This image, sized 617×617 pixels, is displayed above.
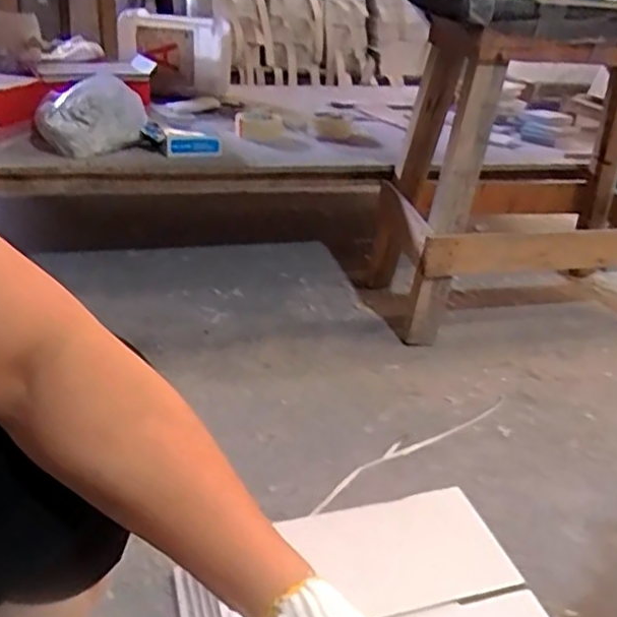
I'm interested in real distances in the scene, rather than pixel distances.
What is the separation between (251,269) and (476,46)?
737 mm

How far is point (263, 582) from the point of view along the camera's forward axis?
34.3 centimetres

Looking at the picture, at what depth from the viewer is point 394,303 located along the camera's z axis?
149.3cm

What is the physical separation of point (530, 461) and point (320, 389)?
0.37 meters

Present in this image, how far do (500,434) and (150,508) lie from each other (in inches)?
34.25

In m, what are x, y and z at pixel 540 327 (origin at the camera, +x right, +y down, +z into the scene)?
(0.517, 0.043, 1.487)

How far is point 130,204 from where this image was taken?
76.86 inches

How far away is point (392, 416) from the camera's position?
112.7 centimetres

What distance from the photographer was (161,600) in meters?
0.78

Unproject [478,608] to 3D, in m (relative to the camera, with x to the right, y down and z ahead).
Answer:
(0.183, 0.324, 0.720)

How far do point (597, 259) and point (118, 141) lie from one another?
1.05 m

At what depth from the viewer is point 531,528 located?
0.92m

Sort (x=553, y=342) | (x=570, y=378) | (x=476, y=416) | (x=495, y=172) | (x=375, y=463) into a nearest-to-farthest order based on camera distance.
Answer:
(x=375, y=463) < (x=476, y=416) < (x=570, y=378) < (x=553, y=342) < (x=495, y=172)

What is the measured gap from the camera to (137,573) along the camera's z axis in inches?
31.96

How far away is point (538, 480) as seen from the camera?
1010 millimetres

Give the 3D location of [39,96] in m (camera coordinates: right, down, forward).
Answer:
(-0.579, -0.457, 1.456)

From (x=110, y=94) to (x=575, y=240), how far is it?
3.315 ft

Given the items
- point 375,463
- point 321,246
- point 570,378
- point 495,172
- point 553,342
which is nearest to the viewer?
point 375,463

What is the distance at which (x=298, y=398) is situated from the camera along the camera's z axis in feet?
3.79

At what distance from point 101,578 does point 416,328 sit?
929mm

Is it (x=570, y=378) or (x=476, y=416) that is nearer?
(x=476, y=416)

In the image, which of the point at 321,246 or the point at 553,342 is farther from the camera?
the point at 321,246

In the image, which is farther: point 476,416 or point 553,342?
point 553,342
